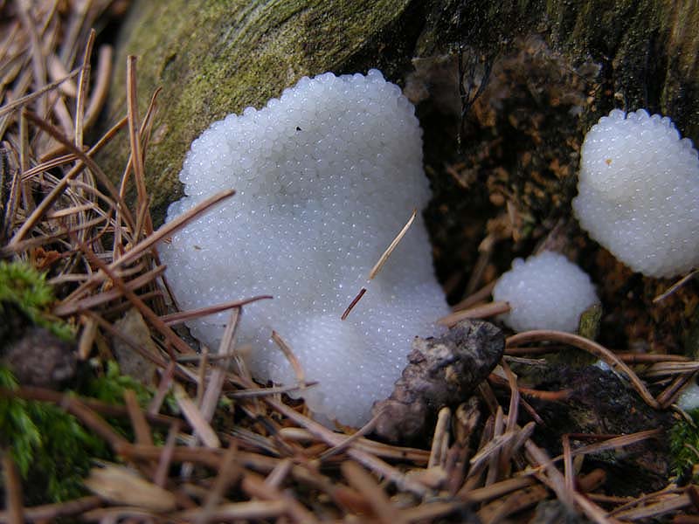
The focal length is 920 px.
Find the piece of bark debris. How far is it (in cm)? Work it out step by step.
Location: (439, 377)
Edge pixels: (376, 433), (496, 327)
Apparent span = sqrt((496 - 376)^2 + (433 - 327)^2) = 160 px
True span ≈ 1.5 cm
Distance from the camera = focal length * true span / apparent span = 920 * 1.5 / 160 = 8.6 cm
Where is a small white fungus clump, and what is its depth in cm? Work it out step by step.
Location: (314, 237)
Edge pixels: (301, 80), (329, 416)
Apparent span = sqrt((329 - 301)^2 + (416 - 80)^2) = 337 px
True span ≈ 3.5 cm
Distance from the camera = focal length * true span / apparent span = 920 * 3.5 / 337 = 9.6 cm
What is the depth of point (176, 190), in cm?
9.9
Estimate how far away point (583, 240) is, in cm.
10.5
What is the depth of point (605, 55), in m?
0.097
